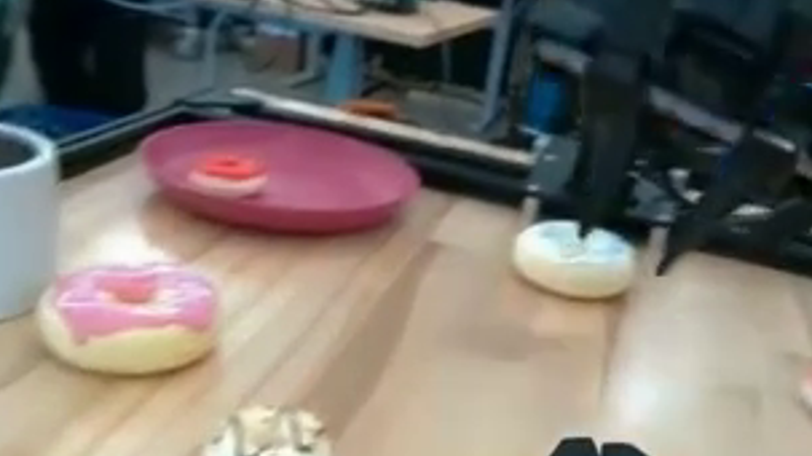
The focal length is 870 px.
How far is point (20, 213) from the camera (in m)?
0.416
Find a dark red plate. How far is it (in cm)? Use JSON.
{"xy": [341, 183], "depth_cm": 67.2}
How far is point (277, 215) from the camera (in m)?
0.572
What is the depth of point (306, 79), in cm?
328.6
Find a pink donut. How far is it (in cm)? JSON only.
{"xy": [127, 315], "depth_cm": 39.5}
